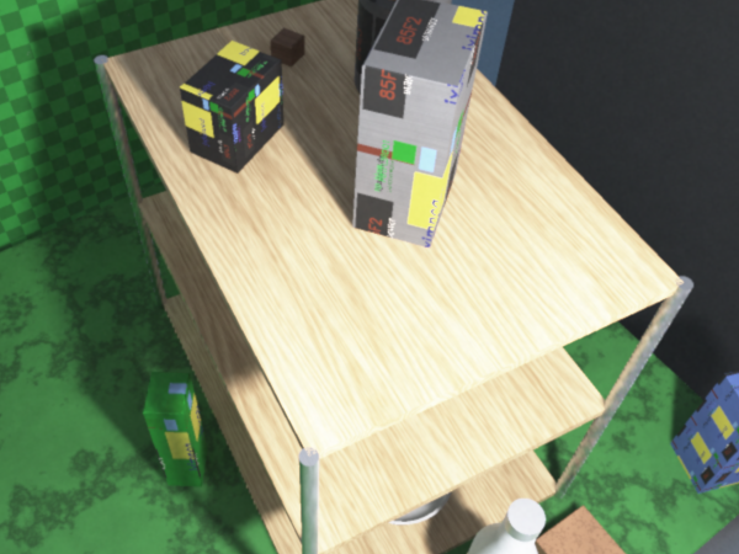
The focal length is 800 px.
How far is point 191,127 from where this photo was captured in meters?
0.632

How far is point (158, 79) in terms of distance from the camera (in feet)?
2.343

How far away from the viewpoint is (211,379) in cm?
96.0

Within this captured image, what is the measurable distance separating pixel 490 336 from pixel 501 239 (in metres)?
0.092

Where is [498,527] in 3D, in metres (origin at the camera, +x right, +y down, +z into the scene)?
(0.111, 0.216, 0.695)

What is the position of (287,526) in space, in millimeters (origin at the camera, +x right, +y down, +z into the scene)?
(-88, 267, 856)

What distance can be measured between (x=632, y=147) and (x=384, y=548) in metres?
0.828

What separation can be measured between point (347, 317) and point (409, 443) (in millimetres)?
200

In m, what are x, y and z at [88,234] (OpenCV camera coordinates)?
(-0.394, -0.059, 1.101)

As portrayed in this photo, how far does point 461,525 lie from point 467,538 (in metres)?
0.016

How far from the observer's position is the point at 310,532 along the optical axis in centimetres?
58.5

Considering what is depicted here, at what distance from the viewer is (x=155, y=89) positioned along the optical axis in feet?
2.315

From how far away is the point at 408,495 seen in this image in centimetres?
68.7

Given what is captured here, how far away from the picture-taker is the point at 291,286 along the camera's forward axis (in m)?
0.580

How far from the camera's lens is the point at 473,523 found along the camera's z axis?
2.857 ft

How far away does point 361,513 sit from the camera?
2.212 feet
